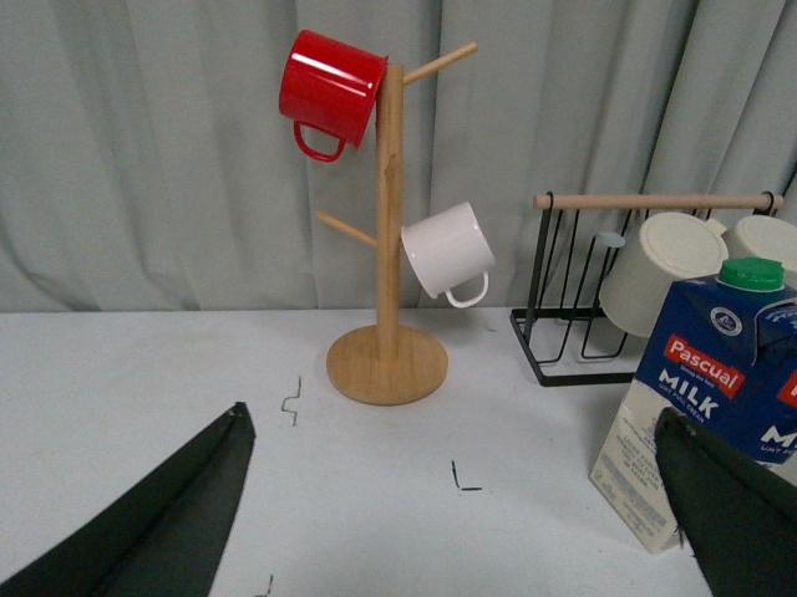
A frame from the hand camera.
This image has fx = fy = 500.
Input: Does the end effector need a leftward or rightward shift to align with the carton seen at x=717, y=361?
Output: right
Input: Need the left-right offset of the round green cap seen at x=749, y=273 wrt the fingertips. (Unit: cm) A rough figure will do.
Output: 18 centimetres right
Input: In which lateral direction, left or right, does the cup seen at x=446, y=248 sit relative to the gripper?
Output: right
Input: In which lateral direction, left or right, does the small white mug seen at x=674, y=248 sit relative to the gripper?
Output: right
Input: Advance the TCP 70 centimetres along its approach direction: would it remain short of the cup seen at x=446, y=248?
Output: nope
